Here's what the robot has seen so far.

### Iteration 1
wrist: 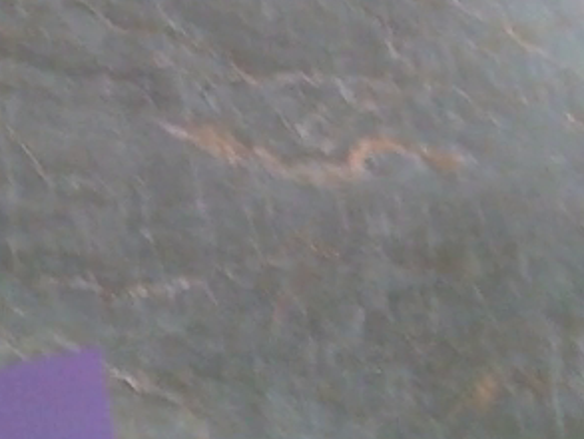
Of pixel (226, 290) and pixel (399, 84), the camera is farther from pixel (399, 84).
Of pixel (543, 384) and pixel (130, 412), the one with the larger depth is pixel (543, 384).
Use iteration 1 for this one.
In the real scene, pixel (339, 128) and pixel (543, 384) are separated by 16.3 cm, point to point.

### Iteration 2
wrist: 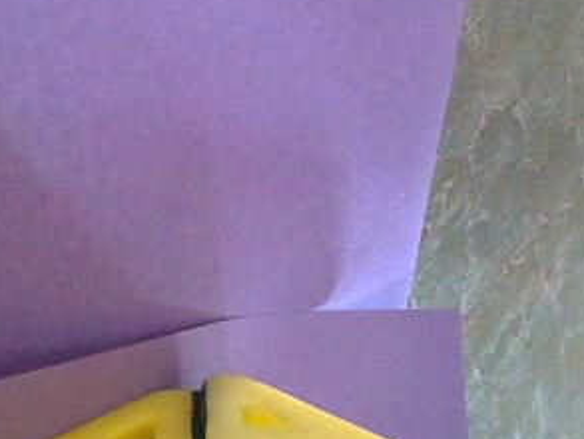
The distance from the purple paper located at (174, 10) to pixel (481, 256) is 9.6 cm.

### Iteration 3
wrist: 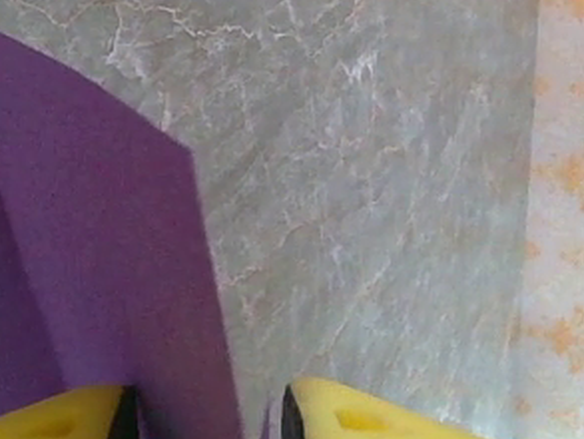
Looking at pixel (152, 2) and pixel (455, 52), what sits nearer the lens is pixel (152, 2).
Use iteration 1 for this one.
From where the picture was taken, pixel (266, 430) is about 25.2 cm away.
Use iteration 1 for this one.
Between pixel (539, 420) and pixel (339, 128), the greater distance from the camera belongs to pixel (539, 420).
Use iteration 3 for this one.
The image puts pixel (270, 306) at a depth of 24.7 cm.
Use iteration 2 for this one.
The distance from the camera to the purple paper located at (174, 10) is 8.2 cm.
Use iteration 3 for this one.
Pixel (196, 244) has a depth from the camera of 7.6 cm.
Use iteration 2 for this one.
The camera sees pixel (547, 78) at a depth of 16.9 cm.
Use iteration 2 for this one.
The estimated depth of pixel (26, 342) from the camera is 7.6 cm.
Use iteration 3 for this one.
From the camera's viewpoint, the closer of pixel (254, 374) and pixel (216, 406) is pixel (216, 406).
